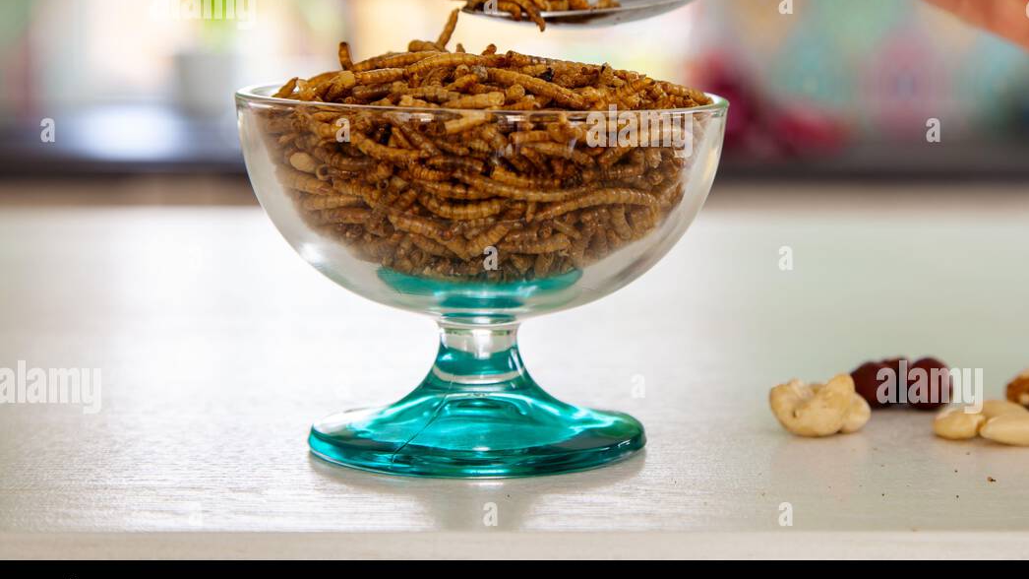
If you measured straight from the spot at pixel column 411, row 455 to the pile of mealworms at column 477, row 160 with a ruler, what would you get? 5.8 cm
Compute the depth of the pile of mealworms at column 477, row 160 in camera coordinates. 42.2 cm
How far do you reckon the glass dessert bowl at column 477, row 255 is from the peanut at column 1021, row 427? 11.7 cm
If I'm looking through this camera, how far away is the spot at pixel column 1018, row 450? 46.0 cm
Let me know the depth of the glass dessert bowl at column 477, row 255. 42.8 cm
please estimate depth for the spot at pixel column 456, row 248 42.7 cm
